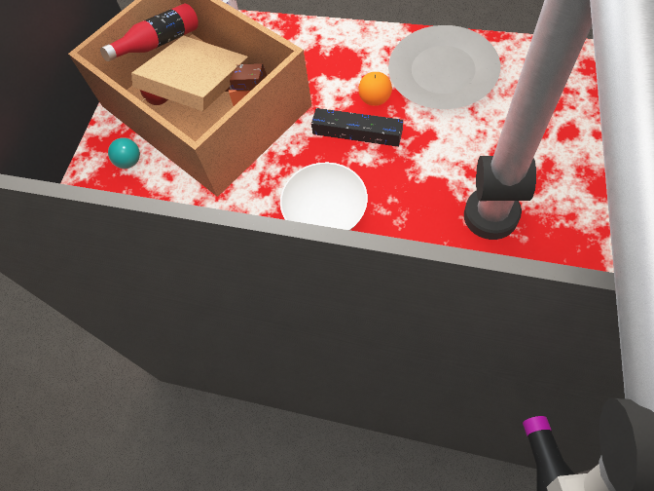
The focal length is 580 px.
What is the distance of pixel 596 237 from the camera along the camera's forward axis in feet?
3.610

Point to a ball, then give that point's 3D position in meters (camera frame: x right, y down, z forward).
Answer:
[124, 153], at (-0.429, -0.195, 1.200)

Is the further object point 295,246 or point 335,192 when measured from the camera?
point 335,192

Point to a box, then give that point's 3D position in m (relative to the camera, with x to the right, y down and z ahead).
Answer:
(357, 127), at (0.063, -0.246, 1.205)

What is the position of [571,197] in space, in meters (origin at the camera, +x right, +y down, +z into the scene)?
(0.472, -0.093, 1.140)

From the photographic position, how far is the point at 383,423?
169.2 centimetres

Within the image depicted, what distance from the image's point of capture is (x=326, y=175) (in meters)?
1.168

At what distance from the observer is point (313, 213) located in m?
1.163

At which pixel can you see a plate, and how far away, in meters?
(444, 66), 1.302 meters

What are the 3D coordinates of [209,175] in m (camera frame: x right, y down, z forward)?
(-0.233, -0.138, 1.136)

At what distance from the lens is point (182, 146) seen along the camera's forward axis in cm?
109.6

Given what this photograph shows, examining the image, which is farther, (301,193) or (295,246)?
(301,193)

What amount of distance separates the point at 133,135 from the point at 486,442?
3.963 feet

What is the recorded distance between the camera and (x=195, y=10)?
1.304 metres

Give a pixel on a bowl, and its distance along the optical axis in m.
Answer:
(324,196), 1.178 m

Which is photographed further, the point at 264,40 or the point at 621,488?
the point at 264,40

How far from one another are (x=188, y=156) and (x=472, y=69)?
0.653 metres

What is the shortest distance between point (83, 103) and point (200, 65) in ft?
1.394

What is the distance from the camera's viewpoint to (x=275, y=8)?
9.014 ft

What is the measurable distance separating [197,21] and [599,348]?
1.046 metres

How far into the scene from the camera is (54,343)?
6.841ft
